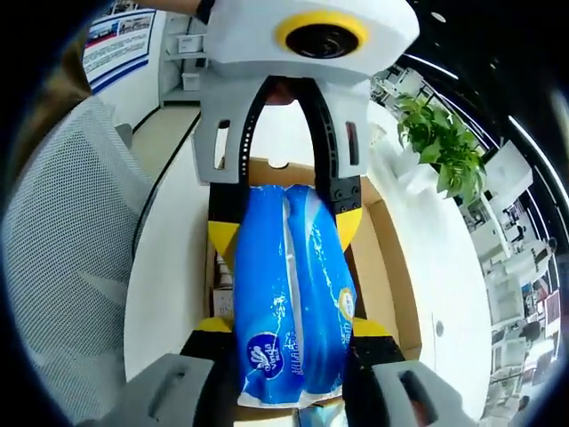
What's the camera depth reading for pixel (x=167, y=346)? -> 15.7 cm
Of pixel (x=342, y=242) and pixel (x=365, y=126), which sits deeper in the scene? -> pixel (x=342, y=242)
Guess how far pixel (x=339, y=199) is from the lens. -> 11.2 cm
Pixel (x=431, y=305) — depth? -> 32.3 cm
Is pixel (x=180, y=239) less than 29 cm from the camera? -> yes
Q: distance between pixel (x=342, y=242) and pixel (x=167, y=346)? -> 23.2 cm
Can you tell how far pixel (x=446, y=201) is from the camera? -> 67.7 cm
